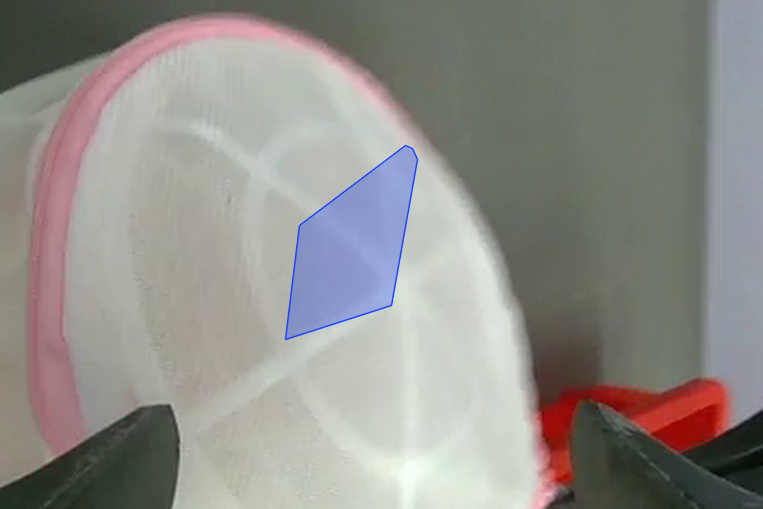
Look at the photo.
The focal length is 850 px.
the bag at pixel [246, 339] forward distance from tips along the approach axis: 37mm
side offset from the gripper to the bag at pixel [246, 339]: Left by 28mm
